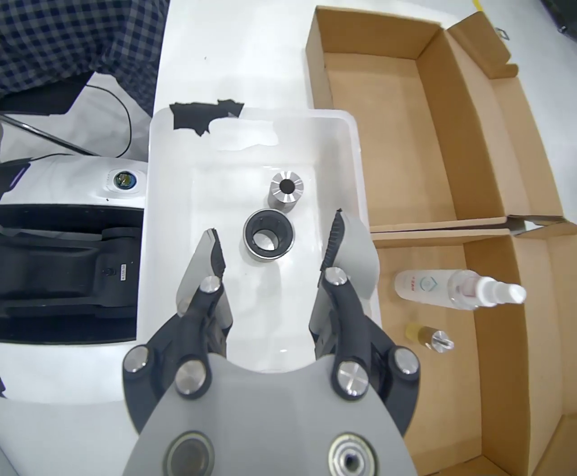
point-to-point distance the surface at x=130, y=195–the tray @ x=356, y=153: 20 inches.
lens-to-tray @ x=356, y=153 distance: 8 inches.
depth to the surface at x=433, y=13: 15 inches.
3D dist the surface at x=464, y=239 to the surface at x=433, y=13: 19 inches.
